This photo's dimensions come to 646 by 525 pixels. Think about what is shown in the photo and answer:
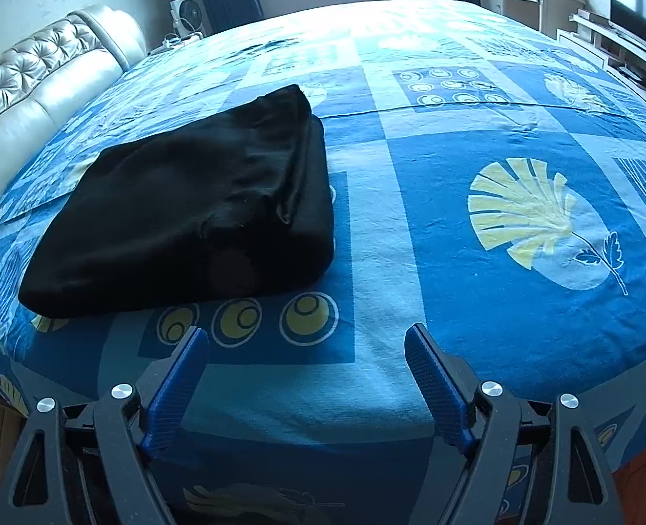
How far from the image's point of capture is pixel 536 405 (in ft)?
0.232

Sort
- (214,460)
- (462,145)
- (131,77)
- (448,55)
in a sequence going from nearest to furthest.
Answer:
1. (214,460)
2. (462,145)
3. (448,55)
4. (131,77)

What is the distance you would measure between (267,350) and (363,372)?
0.173 feet

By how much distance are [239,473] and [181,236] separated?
0.135 m

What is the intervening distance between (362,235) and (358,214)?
0.064 feet

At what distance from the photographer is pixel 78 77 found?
32.71 inches

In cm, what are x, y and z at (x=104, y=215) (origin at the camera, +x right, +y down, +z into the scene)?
(-19.4, -4.1, 21.3)

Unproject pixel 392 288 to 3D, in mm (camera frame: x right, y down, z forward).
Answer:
(39, 15, 165)

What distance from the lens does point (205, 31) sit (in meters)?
1.887

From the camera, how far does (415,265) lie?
17.1cm

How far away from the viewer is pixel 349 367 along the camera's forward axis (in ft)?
0.470

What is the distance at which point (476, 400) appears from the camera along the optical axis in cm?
7.2

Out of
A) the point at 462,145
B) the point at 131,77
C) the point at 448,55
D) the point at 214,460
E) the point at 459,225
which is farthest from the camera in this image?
the point at 131,77

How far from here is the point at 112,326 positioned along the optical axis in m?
0.181

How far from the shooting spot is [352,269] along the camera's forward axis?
0.177m

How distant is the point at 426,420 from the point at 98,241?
0.858 feet

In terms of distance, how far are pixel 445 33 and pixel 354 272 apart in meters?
0.656

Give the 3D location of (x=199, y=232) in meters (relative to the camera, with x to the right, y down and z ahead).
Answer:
(-0.069, -0.016, 0.158)

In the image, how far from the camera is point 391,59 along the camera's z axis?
38.9 centimetres

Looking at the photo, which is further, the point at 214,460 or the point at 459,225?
the point at 459,225

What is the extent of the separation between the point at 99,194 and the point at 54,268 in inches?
3.46

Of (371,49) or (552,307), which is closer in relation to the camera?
(552,307)

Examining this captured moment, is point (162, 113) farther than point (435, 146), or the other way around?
point (162, 113)
